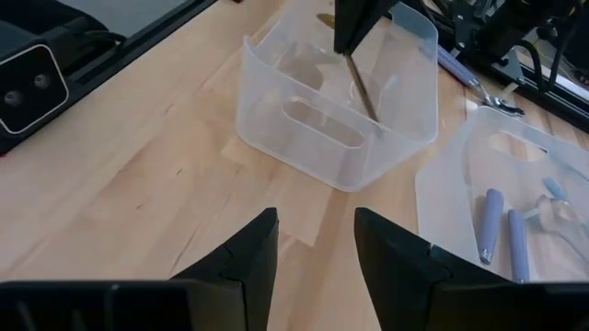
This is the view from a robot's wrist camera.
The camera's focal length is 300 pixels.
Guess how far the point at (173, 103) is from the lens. Around 24.1cm.
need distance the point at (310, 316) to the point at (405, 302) It's about 13.4cm.
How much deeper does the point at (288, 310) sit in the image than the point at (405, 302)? That's about 11.5cm.
